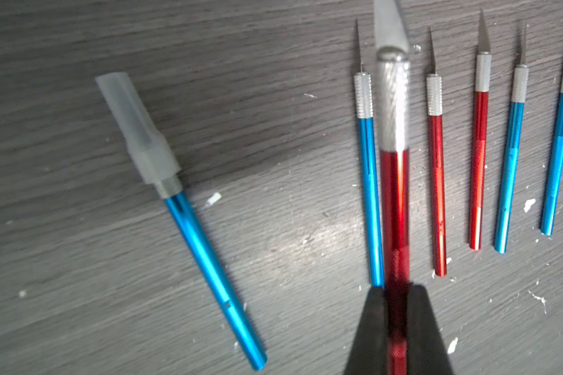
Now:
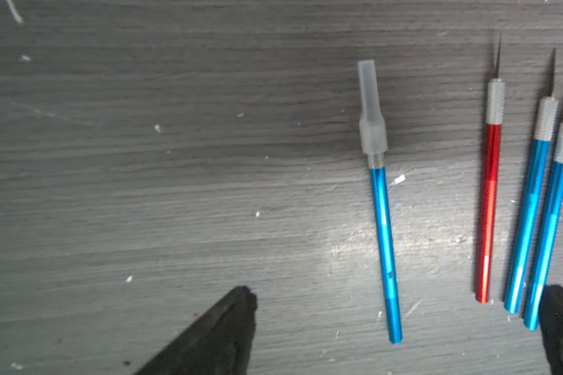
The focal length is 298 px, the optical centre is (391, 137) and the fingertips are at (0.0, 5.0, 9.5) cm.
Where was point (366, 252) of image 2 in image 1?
[197, 288]
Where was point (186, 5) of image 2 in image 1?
out of view
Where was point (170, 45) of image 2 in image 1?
out of view
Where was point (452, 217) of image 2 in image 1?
[292, 220]
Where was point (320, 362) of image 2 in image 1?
out of view
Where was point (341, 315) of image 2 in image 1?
[187, 364]
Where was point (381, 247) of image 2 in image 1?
[208, 278]
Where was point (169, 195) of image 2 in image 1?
out of view
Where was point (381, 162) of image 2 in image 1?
[175, 187]
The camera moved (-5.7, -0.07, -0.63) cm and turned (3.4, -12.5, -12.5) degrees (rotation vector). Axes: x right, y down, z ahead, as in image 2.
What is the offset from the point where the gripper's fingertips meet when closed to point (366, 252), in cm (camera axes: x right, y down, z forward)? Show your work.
Same point in image 1: (197, 288)
Lens distortion: small
Without the rotation = (197, 288) rotated by (-3.4, 12.5, 12.5) degrees = (249, 256)
Disparity in x = 249 - 366 = -117 px
Pixels from centre = 249 - 391 = -142 px
Depth = (focal length * move right - pixels from centre * move ahead) / disparity = (298 * (-5.7) - (-142) * (-0.63)) / (-117) = (-1698.6 - 89.46) / (-117) = -1788.06 / (-117) = 15.3 cm
Right of the camera ~ -1.3 cm
Down from the camera ~ 5.5 cm
From the fingertips = (right, down, depth) - fingertips = (-1.3, 5.5, 15.3) - (0.0, 5.0, 9.5) = (-1.3, 0.5, 5.8) cm
Would the fingertips close on that exact spot? no
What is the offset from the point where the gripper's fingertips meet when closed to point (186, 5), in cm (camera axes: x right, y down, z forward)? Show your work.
Same point in image 1: out of view, so can't triangulate
Depth by eye ~ 12.5 cm
Right of the camera ~ -8.6 cm
Down from the camera ~ -5.2 cm
From the fingertips = (right, down, depth) - fingertips = (-8.6, -5.2, 12.5) - (0.0, 5.0, 9.5) = (-8.6, -10.2, 3.0) cm
Would the fingertips close on that exact spot? no
